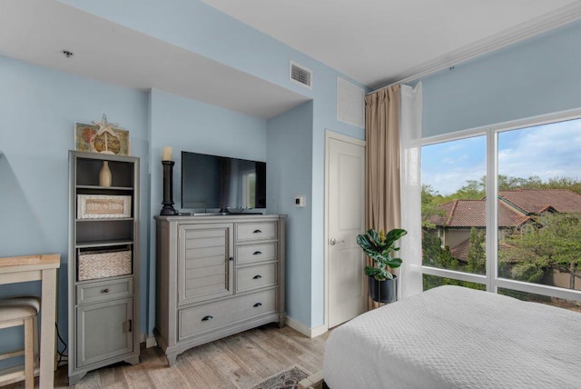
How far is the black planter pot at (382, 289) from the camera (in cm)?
274.4
